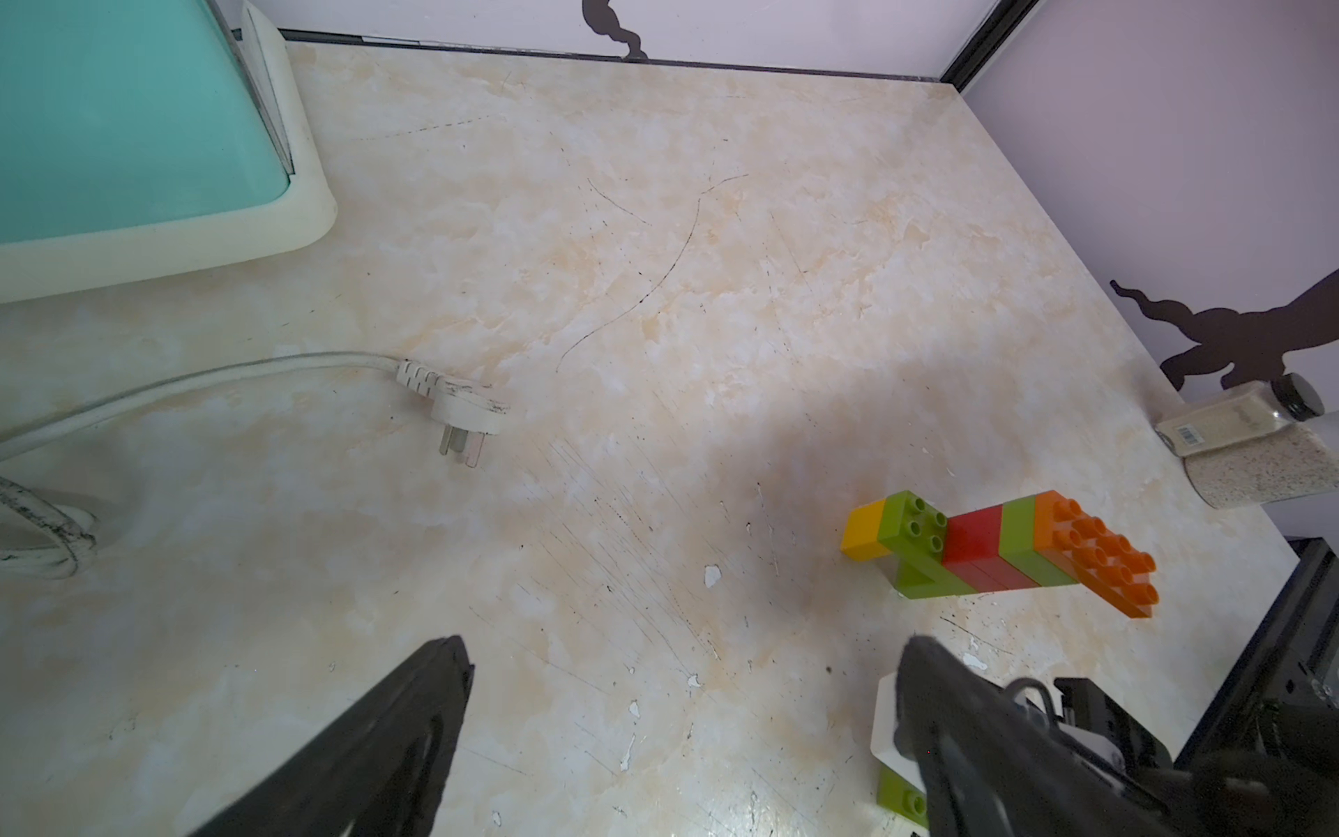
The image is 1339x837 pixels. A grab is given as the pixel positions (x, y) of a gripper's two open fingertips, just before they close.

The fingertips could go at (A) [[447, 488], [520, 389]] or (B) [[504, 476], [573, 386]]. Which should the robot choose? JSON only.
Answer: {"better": "A", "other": "misses"}

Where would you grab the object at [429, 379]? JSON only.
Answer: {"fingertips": [[425, 445], [467, 382]]}

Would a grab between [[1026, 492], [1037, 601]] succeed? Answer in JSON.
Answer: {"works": true}

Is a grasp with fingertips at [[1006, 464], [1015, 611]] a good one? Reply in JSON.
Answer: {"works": true}

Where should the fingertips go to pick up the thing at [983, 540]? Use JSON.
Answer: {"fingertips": [[1025, 605], [1030, 485]]}

